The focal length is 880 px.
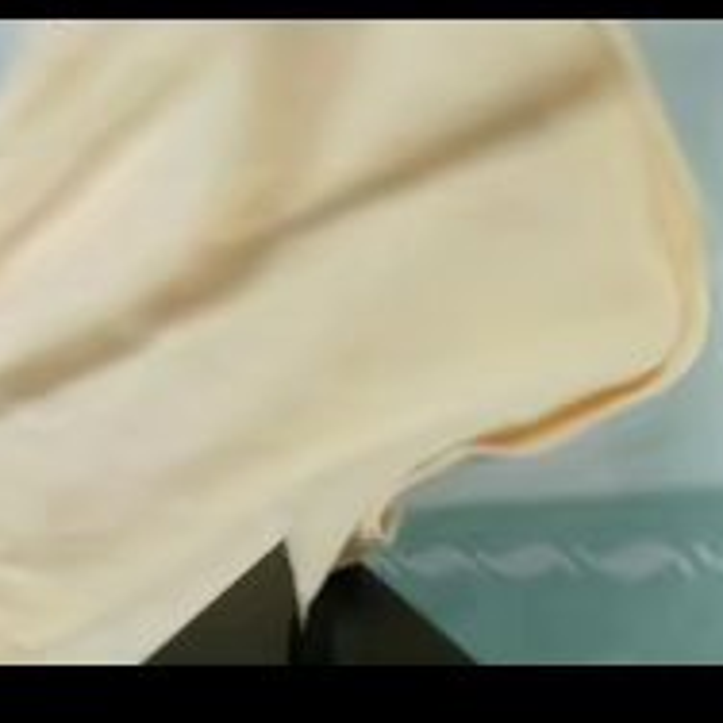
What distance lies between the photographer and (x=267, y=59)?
0.28 m

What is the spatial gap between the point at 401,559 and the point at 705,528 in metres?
0.11

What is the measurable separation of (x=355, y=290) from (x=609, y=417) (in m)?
0.09

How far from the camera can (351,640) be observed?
141mm

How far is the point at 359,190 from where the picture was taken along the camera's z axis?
0.904 feet

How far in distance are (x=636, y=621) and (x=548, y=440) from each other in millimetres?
61

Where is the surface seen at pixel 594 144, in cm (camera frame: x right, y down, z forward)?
(6.1, -5.7, 23.9)

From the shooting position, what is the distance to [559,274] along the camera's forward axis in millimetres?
258

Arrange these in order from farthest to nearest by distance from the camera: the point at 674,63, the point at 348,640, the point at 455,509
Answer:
the point at 455,509 > the point at 674,63 > the point at 348,640

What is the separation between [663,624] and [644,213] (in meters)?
0.12

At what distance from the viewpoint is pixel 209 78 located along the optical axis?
0.29 meters

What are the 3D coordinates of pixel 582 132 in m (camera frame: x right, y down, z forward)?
(0.058, -0.060, 0.239)

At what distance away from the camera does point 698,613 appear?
26.2 cm

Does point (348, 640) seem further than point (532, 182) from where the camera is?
No

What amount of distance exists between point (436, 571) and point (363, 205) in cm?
13.1

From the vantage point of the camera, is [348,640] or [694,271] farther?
[694,271]

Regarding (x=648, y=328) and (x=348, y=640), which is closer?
(x=348, y=640)

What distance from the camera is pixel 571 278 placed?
25.6 cm

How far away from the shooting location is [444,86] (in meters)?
0.25

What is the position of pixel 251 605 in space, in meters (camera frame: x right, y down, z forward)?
(-0.019, 0.043, 0.151)

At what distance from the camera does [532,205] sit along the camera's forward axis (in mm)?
255

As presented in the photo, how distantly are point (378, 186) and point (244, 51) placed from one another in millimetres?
61

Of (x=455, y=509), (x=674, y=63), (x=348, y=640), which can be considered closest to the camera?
(x=348, y=640)
